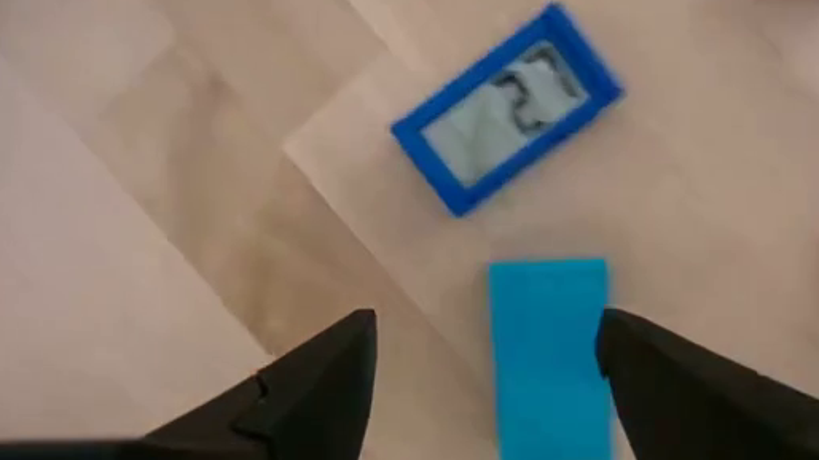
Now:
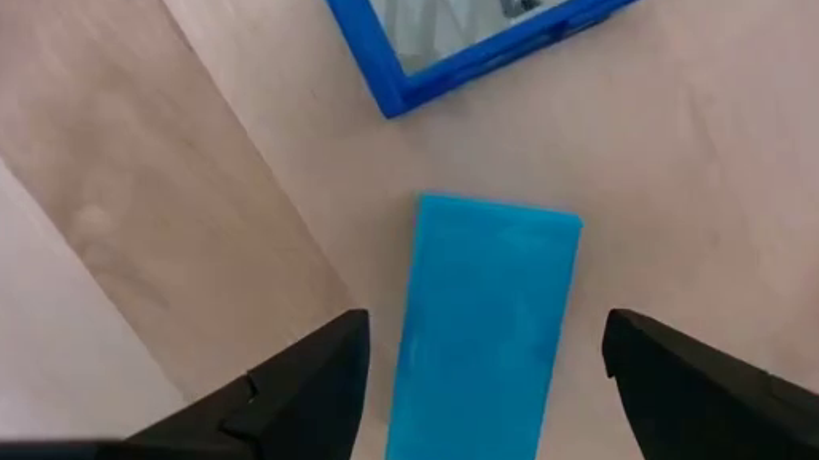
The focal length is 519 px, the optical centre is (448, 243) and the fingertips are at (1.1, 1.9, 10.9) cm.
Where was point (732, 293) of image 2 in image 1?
[748, 294]
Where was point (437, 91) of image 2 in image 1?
[486, 194]
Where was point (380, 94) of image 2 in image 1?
[450, 204]
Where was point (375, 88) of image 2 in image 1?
[446, 200]
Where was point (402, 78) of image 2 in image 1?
[463, 191]
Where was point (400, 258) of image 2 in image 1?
[483, 314]
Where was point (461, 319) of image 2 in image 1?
[535, 348]
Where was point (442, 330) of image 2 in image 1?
[522, 359]
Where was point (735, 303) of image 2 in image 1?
[753, 301]
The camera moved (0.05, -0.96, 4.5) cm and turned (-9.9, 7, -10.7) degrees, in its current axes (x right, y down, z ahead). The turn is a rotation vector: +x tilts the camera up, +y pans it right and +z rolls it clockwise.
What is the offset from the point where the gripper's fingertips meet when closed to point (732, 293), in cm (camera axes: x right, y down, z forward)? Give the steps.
In image 1: (748, 294)
Lens distortion: small
Corrected for the turn = (748, 294) rotated by (9.9, -7, 10.7) degrees = (661, 250)
Shift in x = 661 − 732 = -71 px
Pixels from centre = 661 − 448 = 213 px
Depth = (focal length × move right − pixels from centre × move ahead) / shift = (519 × 0.05 − 213 × 4.5) / (-71) = (25.95 − 958.5) / (-71) = -932.55 / (-71) = 13.1 cm
Right of the camera = (x − centre x) × depth / focal length = (732 − 448) × 13.1 / 519 = 7.2 cm
Down from the camera = (y − centre y) × depth / focal length = (293 − 243) × 13.1 / 519 = 1.3 cm
Offset = (right, down, depth) − fingertips = (7.2, 1.3, 13.1) − (1.1, 1.9, 10.9) = (6.1, -0.6, 2.2) cm
Between the fingers? no
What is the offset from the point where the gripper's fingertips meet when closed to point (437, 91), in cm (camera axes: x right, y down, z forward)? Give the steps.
In image 1: (486, 194)
Lens distortion: small
Corrected for the turn = (486, 194) rotated by (9.9, -7, 10.7) degrees = (440, 104)
Shift in y = 104 − 91 = 13 px
Pixels from centre = 104 − 243 = -139 px
Depth = (focal length × move down − pixels from centre × move ahead) / shift = (519 × (-0.96) − (-139) × 4.5) / 13 = (-498.24 − (-625.5)) / 13 = 127.26 / 13 = 9.8 cm
Right of the camera = (x − centre x) × depth / focal length = (437 − 448) × 9.8 / 519 = -0.2 cm
Down from the camera = (y − centre y) × depth / focal length = (91 − 243) × 9.8 / 519 = -2.9 cm
Offset = (right, down, depth) − fingertips = (-0.2, -2.9, 9.8) − (1.1, 1.9, 10.9) = (-1.3, -4.8, -1.1) cm
Between the fingers? no
